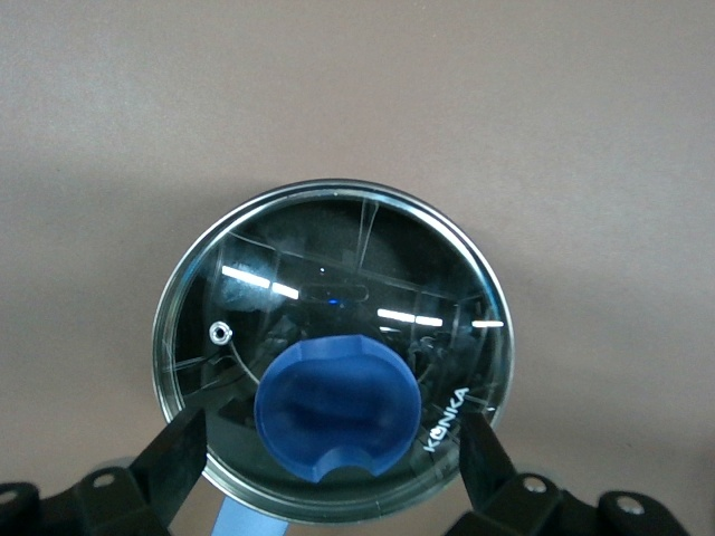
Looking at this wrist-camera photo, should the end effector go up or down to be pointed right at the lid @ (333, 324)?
Up, as the camera sees it.
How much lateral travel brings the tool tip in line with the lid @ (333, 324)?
For the lid @ (333, 324): 4 millimetres to the left.
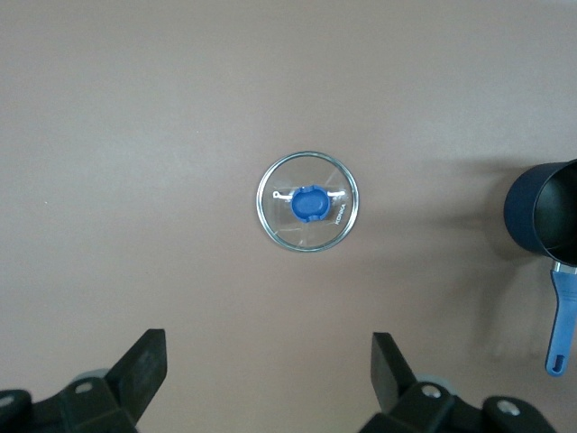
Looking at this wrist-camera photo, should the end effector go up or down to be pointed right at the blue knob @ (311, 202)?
Up, as the camera sees it.
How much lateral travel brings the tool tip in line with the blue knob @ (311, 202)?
For the blue knob @ (311, 202): 41 millimetres to the right.
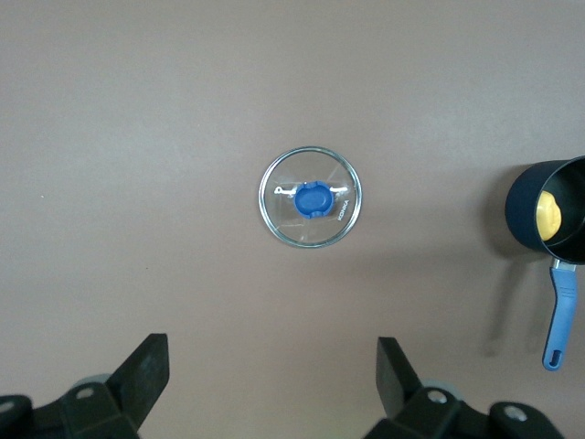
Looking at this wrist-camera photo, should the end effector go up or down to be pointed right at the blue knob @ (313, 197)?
Up, as the camera sees it.
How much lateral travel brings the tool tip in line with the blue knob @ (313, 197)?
For the blue knob @ (313, 197): 38 millimetres to the right.
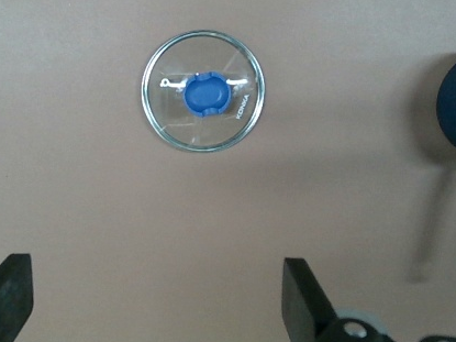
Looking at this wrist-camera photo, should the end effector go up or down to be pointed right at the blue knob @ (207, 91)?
Up, as the camera sees it.
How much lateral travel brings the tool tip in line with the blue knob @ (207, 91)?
For the blue knob @ (207, 91): 38 millimetres to the right.
